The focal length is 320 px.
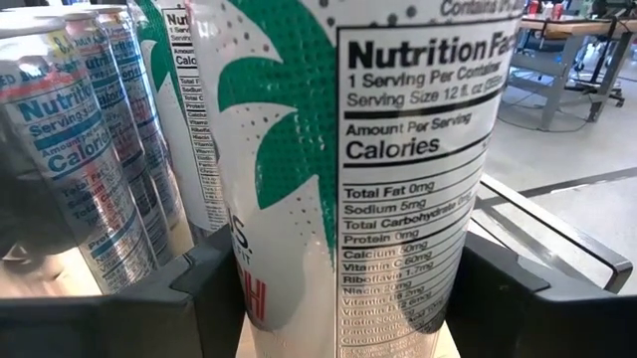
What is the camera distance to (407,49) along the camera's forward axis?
1.67 inches

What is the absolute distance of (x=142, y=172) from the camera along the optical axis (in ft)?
0.481

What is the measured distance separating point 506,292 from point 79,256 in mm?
108

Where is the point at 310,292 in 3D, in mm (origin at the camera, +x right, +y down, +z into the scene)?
(-1, 23, 64)

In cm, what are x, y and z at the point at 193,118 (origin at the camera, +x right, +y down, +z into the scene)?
(-4.3, -2.0, 11.2)

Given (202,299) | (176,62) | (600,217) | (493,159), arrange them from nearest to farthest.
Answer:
(202,299) → (176,62) → (600,217) → (493,159)

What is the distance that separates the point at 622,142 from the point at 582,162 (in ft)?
1.900

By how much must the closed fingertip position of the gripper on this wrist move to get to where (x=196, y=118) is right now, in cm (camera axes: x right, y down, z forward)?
(-5.2, -3.8, 0.2)

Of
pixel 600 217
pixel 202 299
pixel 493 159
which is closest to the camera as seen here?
pixel 202 299

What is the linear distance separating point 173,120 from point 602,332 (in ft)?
0.406

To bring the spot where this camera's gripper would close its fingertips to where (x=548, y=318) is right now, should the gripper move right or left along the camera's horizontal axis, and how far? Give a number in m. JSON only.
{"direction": "right", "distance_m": 0.030}

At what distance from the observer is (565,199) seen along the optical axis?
186.7 centimetres

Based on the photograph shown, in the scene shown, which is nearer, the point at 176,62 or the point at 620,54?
the point at 176,62

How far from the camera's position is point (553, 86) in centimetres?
253.0

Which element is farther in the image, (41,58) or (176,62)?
(176,62)

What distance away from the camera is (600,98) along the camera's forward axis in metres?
2.656

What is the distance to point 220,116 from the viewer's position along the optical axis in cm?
5.5

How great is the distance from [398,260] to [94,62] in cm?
12.6

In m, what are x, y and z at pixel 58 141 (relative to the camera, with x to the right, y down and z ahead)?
(-0.064, -0.008, 0.079)

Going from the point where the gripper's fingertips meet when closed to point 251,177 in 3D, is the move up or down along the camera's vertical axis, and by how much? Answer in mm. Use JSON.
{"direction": "up", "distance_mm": 18}

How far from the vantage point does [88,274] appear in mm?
92

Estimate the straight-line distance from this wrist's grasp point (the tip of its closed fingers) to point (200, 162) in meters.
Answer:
0.061

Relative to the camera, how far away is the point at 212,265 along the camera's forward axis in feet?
0.230

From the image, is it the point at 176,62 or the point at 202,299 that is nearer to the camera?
the point at 202,299

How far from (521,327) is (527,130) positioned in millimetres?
3183

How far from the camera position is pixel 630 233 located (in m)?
1.606

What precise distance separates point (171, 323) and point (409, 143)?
0.048m
